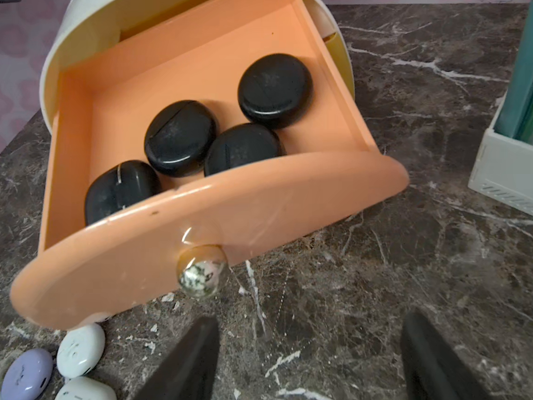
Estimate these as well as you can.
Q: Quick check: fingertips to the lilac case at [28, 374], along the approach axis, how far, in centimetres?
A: The lilac case at [28, 374]: 13 cm.
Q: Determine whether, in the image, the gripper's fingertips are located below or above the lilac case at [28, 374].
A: The gripper's fingertips appear above the lilac case at [28, 374] in the image.
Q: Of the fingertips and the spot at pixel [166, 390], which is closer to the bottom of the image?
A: The spot at pixel [166, 390] is nearer the bottom of the image than the fingertips.
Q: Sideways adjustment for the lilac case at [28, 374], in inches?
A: Roughly 12 in to the left for the lilac case at [28, 374].
